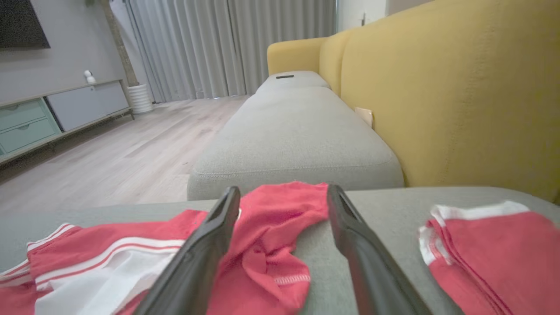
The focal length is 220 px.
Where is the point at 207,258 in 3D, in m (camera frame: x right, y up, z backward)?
(-0.024, -0.028, -0.071)

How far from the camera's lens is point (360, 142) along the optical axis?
56.6cm

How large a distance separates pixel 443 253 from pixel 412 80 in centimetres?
45.8

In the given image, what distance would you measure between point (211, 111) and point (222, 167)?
2366 millimetres

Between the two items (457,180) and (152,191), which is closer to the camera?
(457,180)

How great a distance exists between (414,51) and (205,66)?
350.0 centimetres

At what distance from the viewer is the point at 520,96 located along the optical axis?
33.8 centimetres

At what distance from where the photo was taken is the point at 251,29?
3062mm

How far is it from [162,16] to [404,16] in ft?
12.02

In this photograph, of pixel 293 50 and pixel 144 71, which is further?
pixel 144 71

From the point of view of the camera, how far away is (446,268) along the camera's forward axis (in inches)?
7.41

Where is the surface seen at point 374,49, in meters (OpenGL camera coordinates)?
(0.335, 0.449, -0.757)

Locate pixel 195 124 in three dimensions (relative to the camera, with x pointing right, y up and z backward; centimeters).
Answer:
(-87.1, 51.6, -220.5)

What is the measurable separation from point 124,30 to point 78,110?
1786 millimetres

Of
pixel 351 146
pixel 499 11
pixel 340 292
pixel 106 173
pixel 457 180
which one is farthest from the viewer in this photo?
pixel 106 173

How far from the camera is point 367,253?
70 mm

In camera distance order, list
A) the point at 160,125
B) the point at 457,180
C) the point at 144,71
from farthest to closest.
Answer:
the point at 144,71, the point at 160,125, the point at 457,180

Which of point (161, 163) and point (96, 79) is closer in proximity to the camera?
point (161, 163)

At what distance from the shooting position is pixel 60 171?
148.9 cm

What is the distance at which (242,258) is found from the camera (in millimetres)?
213

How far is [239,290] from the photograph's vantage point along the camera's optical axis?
0.631 ft

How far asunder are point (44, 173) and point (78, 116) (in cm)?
72.5

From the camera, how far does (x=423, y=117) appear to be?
0.46m
